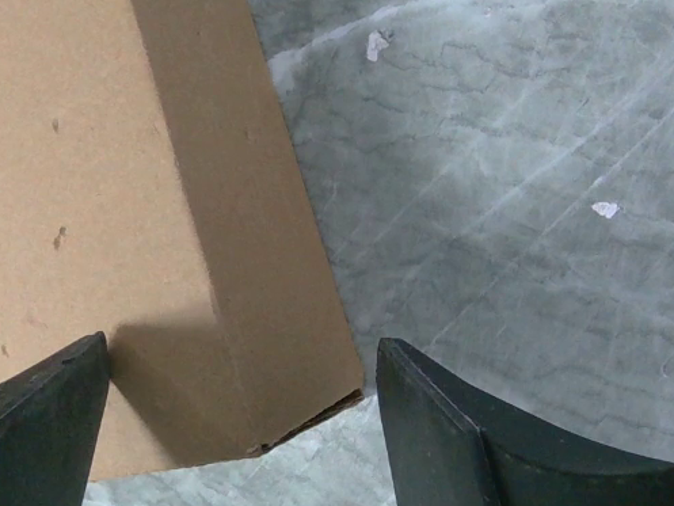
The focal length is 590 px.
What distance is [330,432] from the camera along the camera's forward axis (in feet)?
0.617

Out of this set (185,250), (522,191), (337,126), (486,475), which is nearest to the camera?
(486,475)

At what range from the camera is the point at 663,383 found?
0.150m

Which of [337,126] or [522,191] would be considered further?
[337,126]

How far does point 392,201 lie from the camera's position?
0.576 feet

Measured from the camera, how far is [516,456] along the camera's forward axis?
7.3cm

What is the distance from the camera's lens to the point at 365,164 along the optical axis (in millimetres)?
179

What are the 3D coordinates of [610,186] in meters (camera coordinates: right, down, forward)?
(0.066, -0.016, 0.152)

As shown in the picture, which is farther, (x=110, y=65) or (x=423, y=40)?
(x=423, y=40)

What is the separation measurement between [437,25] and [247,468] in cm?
15.4

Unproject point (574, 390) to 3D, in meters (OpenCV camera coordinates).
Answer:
(0.061, 0.035, 0.158)

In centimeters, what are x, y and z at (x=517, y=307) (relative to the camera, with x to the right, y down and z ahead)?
(4.7, 1.5, 16.3)

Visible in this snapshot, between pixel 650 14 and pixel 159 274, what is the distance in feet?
0.429

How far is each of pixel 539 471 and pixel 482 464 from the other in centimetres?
1.5

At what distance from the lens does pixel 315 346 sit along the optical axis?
161 mm

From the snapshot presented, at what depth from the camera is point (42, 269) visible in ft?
0.516

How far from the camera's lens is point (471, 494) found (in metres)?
0.083

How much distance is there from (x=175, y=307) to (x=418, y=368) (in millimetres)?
59

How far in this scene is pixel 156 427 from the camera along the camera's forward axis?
142 mm

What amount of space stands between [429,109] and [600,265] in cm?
6.1

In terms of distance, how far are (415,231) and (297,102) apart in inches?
2.19

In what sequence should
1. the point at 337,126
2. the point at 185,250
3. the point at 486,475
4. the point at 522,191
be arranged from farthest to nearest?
the point at 337,126, the point at 522,191, the point at 185,250, the point at 486,475

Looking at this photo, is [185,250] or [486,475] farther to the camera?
[185,250]
